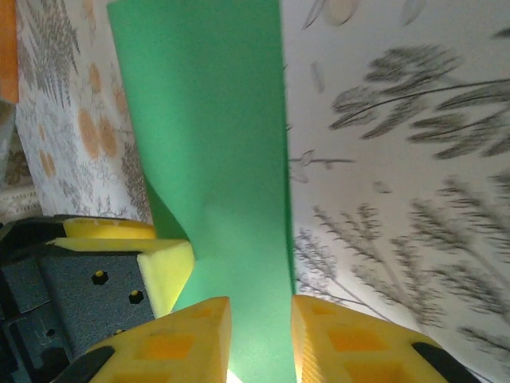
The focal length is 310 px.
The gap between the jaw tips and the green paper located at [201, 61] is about 9cm.
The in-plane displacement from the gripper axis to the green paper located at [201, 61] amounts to 2cm left and 7cm up.
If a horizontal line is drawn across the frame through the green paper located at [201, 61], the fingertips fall below it.
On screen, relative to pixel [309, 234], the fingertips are lower.
